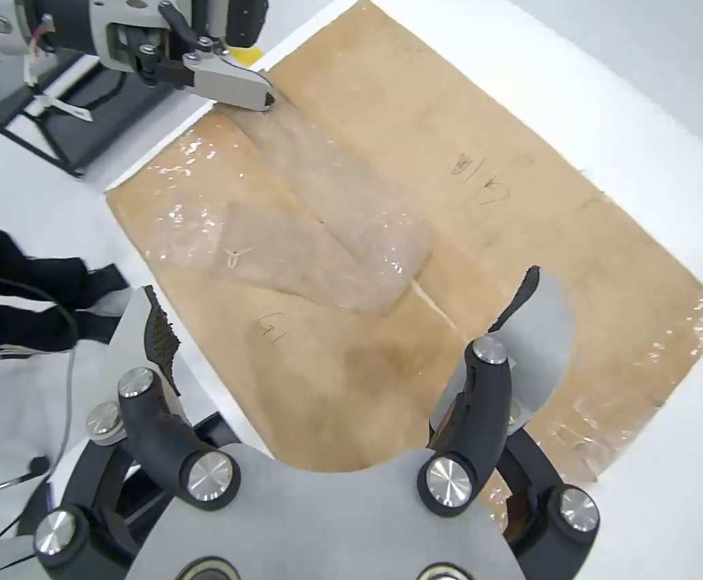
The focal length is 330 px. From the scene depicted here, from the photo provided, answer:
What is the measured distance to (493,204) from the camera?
0.187 m

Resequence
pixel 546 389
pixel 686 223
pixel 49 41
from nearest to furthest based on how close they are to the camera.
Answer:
pixel 546 389 < pixel 49 41 < pixel 686 223

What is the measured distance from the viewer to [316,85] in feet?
0.671

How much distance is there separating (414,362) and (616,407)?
10.6 cm

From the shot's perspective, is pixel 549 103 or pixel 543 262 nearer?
pixel 543 262

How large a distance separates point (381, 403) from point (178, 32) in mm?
244

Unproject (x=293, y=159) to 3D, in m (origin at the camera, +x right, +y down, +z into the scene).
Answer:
(-0.038, -0.081, 0.196)

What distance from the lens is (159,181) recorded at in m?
0.204

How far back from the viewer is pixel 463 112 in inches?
7.66

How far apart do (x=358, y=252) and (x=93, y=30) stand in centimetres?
19.7

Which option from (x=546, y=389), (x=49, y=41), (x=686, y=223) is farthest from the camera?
(x=686, y=223)

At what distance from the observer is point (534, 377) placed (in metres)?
0.084

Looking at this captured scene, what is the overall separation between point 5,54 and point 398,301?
277 mm

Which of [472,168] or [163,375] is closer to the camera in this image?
[163,375]

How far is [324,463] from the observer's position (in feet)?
0.577

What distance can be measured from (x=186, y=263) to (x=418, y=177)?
0.150 metres

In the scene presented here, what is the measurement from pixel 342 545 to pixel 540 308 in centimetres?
7.0

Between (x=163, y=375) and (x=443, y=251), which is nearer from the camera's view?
(x=163, y=375)

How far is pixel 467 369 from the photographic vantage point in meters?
0.085

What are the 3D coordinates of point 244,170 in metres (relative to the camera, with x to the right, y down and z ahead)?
(-0.070, -0.075, 0.200)

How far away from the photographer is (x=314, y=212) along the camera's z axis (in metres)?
0.192

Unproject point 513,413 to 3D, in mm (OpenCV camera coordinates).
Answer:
(40, 31, 84)

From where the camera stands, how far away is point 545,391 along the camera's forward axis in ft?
0.275
